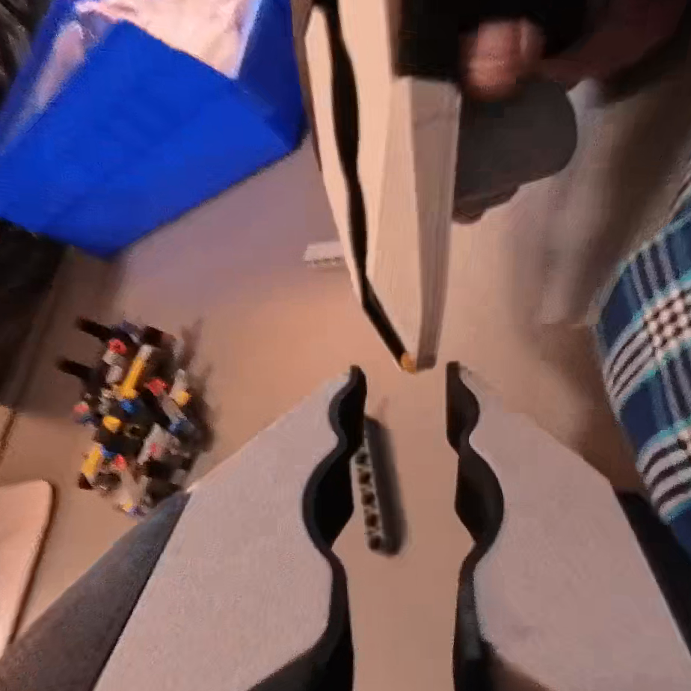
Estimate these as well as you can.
### depth from camera for the black beam at (x=374, y=484)
Reply in plain English.
The black beam at (x=374, y=484) lies at roughly 196 millimetres from the camera.

### What's the distance from my viewpoint to pixel (x=360, y=624)? Reply in plain English.
From the lens, pixel (x=360, y=624) is about 184 millimetres away.

### Depth estimate for pixel (x=43, y=597), please. Reply in plain English.
Pixel (x=43, y=597) has a depth from the camera of 370 millimetres.

